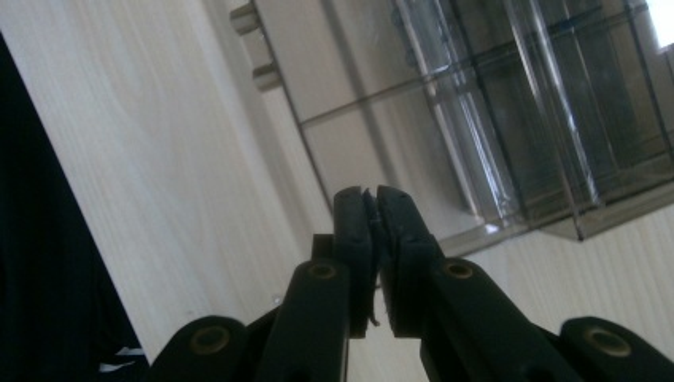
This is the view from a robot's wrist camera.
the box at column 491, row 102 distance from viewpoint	9.1 in
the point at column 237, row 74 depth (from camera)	8.8 in
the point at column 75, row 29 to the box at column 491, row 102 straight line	10.7 in
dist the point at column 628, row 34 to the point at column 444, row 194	6.6 in
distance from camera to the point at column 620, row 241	9.6 in
